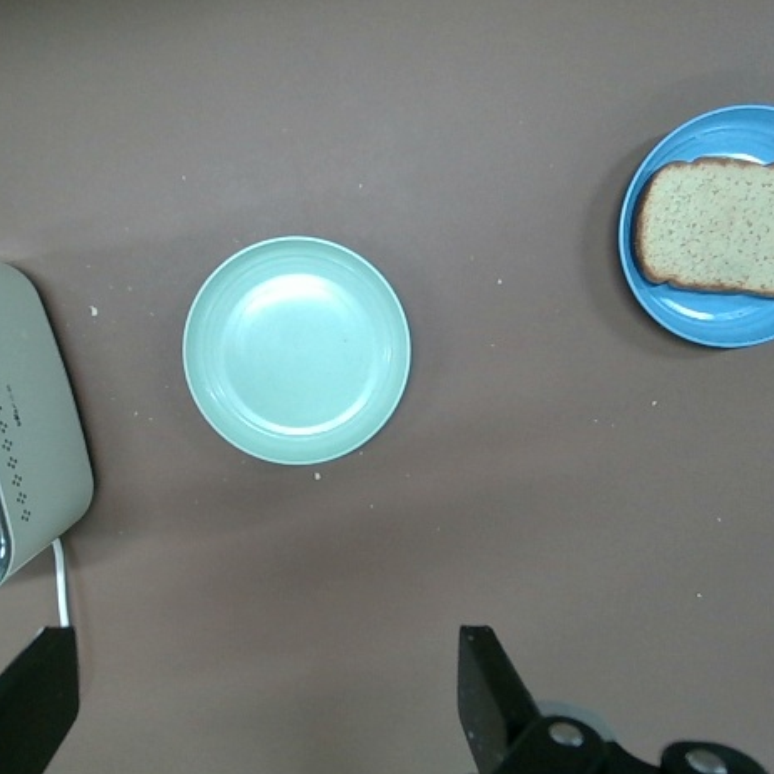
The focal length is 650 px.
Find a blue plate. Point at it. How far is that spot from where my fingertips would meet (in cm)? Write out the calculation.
Where the fingertips would meet: at (271, 639), depth ≈ 16.4 cm
Blue plate: at (746, 132), depth ≈ 53.8 cm
Ahead = object depth - fingertip depth = 53.8 - 16.4 = 37.4 cm
Right of the fingertips ≈ 37.5 cm
Down from the fingertips ≈ -28.2 cm
Straight-line distance = √(ahead² + right² + down²) = √(37.4² + 37.5² + (-28.2)²) = 60.0 cm
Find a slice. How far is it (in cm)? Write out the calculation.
Position in the image: (719, 221)
Edges: (716, 290), (729, 158)
Span in the image = √((729 - 716)² + (290 - 158)²) = 133 px
Real span ≈ 10.8 cm
Depth = focal length × real span / span in the image = 650 × 10.8 / 133 = 52.8 cm
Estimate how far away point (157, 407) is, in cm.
60.0
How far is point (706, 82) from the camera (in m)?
0.544
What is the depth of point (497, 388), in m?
0.586
